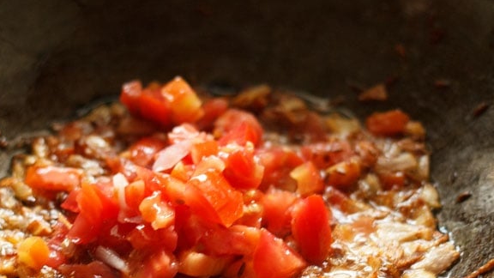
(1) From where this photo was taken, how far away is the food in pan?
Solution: 29.5 centimetres
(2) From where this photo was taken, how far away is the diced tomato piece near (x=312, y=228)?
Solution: 30.5 centimetres
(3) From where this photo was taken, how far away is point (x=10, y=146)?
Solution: 34.2 centimetres
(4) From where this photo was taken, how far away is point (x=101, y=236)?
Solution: 30.5 centimetres
